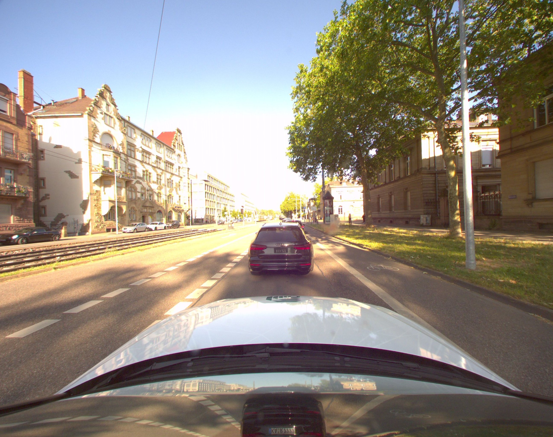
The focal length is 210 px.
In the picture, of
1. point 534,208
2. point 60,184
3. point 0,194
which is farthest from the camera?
point 60,184

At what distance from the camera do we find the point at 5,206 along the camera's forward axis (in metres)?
19.6

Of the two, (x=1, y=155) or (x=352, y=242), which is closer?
(x=352, y=242)

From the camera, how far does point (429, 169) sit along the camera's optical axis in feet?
67.2

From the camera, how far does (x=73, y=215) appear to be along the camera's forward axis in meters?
27.7

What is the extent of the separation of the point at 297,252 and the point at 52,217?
38374mm

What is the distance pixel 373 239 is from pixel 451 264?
6790 mm

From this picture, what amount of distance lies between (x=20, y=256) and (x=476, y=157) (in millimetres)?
35372

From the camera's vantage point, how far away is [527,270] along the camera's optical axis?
4.67 meters

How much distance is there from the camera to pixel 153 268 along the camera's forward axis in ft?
21.3

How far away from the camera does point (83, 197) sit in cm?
2773

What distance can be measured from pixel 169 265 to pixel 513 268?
9.28 meters

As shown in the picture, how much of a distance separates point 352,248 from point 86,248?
16.0 meters

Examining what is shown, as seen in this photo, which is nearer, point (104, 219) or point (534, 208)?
point (534, 208)

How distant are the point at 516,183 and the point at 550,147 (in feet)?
7.43

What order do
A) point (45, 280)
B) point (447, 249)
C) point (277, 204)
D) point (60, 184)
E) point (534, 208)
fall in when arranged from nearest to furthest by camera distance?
point (45, 280) < point (447, 249) < point (534, 208) < point (60, 184) < point (277, 204)

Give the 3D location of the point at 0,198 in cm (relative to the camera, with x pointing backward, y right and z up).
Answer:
(-1877, -2537, 166)

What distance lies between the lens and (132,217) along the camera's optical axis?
35914 mm

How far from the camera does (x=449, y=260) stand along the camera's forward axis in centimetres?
618

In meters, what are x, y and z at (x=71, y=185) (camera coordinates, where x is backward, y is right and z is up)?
(-27.74, -28.03, 4.16)

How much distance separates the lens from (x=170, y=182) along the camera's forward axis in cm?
4825

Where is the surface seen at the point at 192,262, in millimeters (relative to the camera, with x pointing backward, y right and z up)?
(-7327, -3125, -1591)

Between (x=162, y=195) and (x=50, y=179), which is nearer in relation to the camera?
(x=50, y=179)
